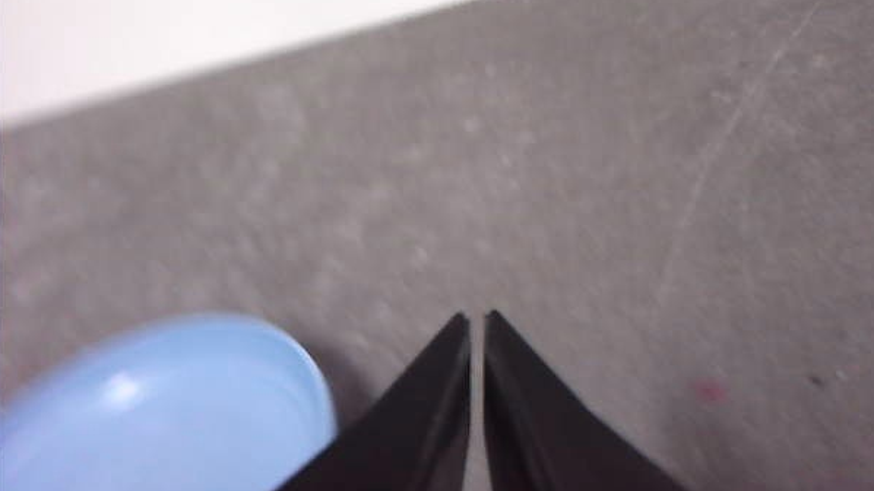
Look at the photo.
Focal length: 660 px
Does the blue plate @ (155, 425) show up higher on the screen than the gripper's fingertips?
no
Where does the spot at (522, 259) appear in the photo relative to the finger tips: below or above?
above
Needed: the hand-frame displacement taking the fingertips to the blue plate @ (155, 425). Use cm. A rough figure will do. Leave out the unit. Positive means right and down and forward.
[-15, +14, +14]
